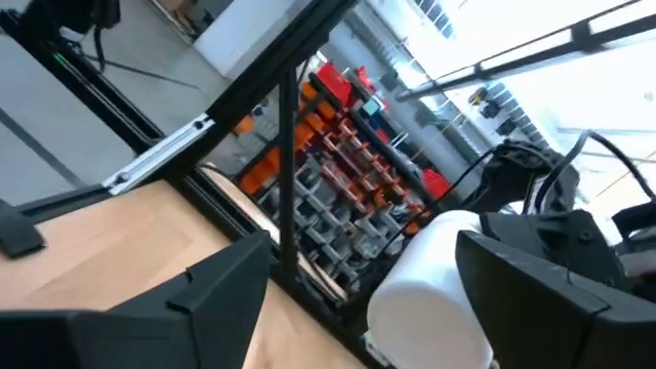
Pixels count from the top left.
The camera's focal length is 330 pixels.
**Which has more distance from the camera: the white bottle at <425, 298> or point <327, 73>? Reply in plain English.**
Of point <327, 73> and the white bottle at <425, 298>, the more remote from the camera is point <327, 73>.

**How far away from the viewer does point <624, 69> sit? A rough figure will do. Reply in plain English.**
The estimated depth of point <624, 69> from the camera is 2.4 metres.

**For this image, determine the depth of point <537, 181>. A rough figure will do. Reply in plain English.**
As far as I can tell, point <537, 181> is 0.5 metres from the camera.

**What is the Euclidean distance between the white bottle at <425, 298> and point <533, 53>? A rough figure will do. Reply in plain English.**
The distance of the white bottle at <425, 298> from point <533, 53> is about 2.5 metres.

